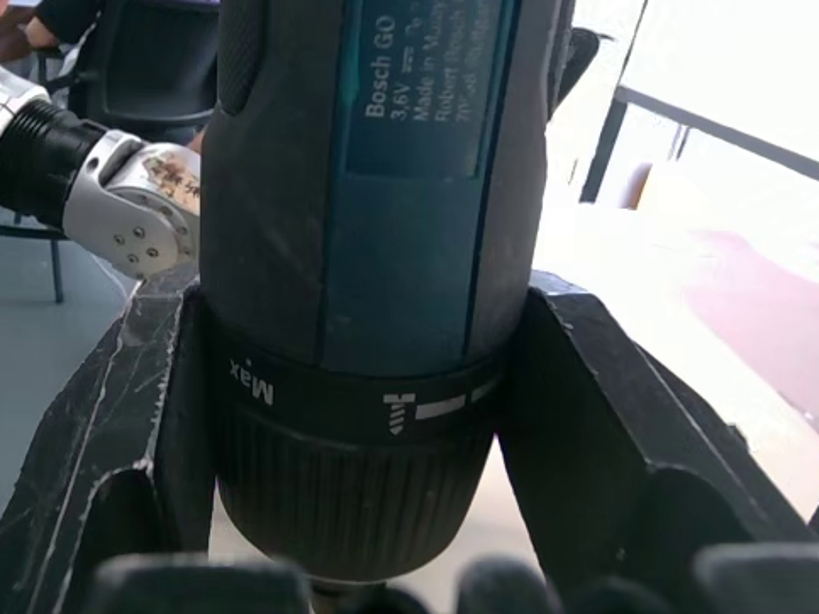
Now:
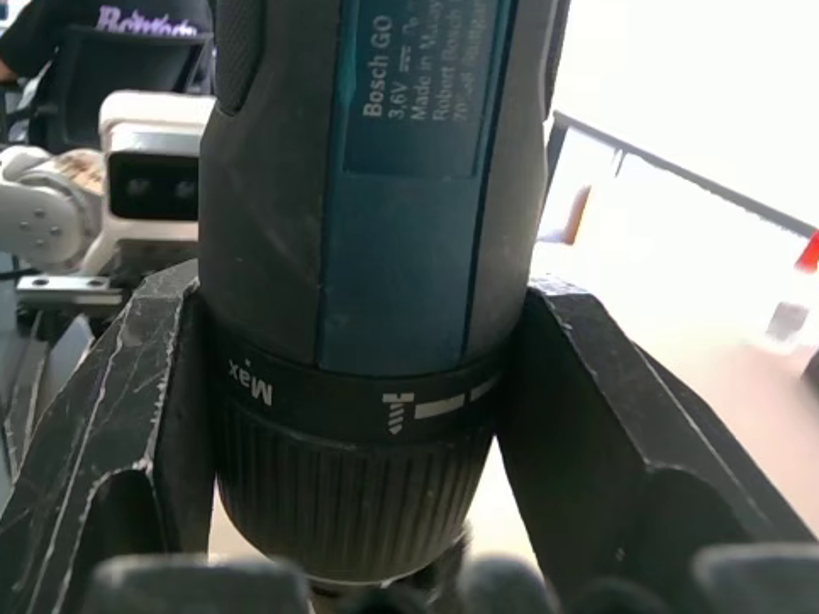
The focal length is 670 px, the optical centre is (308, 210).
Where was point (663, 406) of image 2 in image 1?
on the gripper
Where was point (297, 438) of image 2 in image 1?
on the gripper
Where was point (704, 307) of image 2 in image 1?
[809, 274]
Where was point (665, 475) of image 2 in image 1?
on the gripper
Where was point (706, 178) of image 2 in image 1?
[789, 151]
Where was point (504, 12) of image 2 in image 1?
on the gripper
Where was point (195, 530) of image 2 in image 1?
on the gripper
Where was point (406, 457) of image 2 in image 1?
on the gripper
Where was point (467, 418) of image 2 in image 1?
on the gripper
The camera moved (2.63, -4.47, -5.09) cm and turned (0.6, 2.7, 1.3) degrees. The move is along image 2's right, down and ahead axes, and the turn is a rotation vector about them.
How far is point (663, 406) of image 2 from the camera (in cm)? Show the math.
Match in image 1: it moves with the camera, so can't triangulate
Depth ≈ 6.2 cm
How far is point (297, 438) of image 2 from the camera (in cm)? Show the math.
Match in image 1: it moves with the camera, so can't triangulate
Depth ≈ 7.4 cm
